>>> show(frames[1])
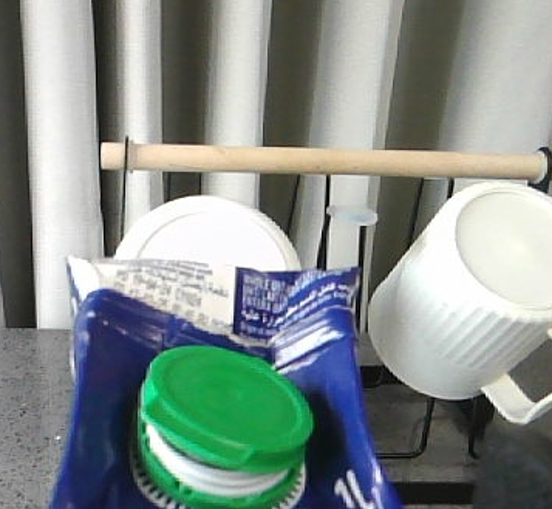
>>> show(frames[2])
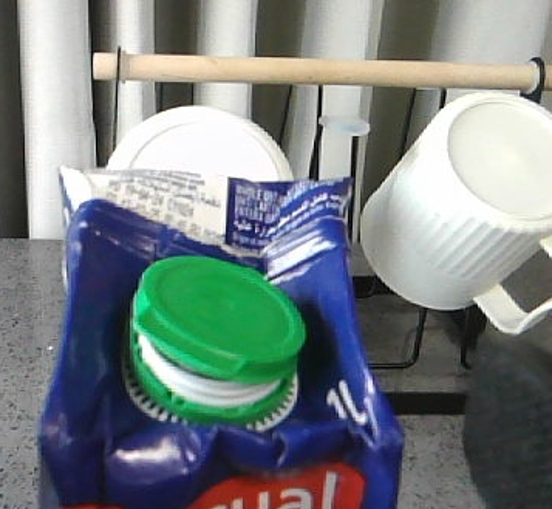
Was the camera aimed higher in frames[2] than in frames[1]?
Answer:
No.
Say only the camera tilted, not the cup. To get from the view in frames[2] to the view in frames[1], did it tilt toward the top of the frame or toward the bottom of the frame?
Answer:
Toward the top of the frame.
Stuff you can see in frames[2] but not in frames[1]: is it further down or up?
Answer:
Down.
